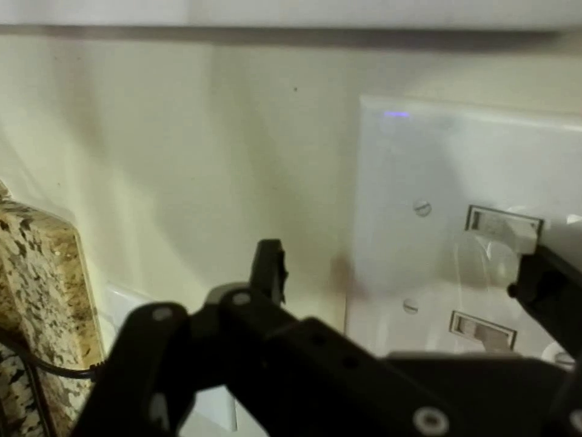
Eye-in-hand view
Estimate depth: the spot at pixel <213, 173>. 24.2 centimetres.
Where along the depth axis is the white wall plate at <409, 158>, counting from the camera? 17.0 centimetres.
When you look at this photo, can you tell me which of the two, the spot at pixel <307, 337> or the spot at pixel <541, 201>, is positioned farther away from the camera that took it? The spot at pixel <541, 201>.
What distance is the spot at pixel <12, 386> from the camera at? 44.9 centimetres.
